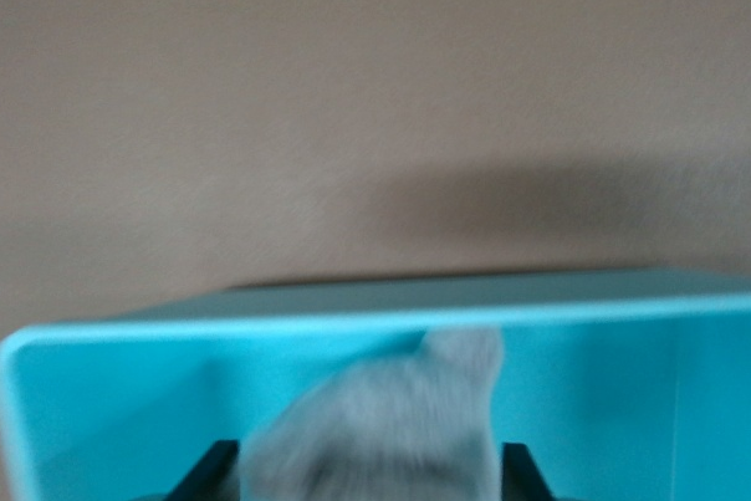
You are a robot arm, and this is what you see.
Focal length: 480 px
Measured from the fingertips, the grey plush near (379, 466) is 0.7 cm away.
